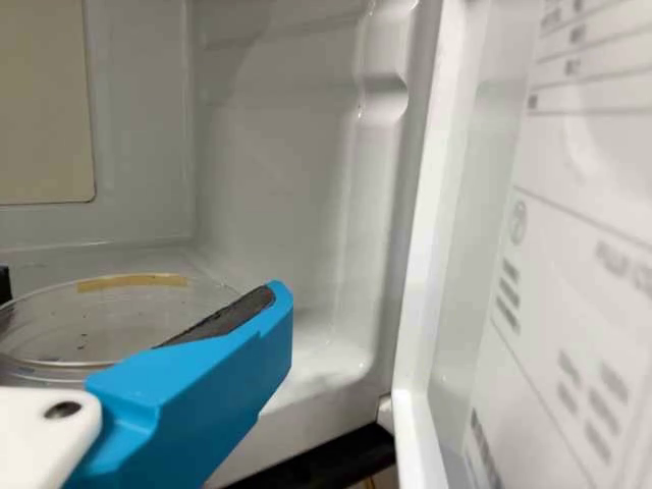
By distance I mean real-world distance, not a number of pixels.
Euclidean the spot at pixel (196, 172)–the spot at pixel (184, 151)	20 millimeters
the spot at pixel (184, 151) observed depth	389 millimeters
the spot at pixel (196, 172) z distance from camera	393 millimeters
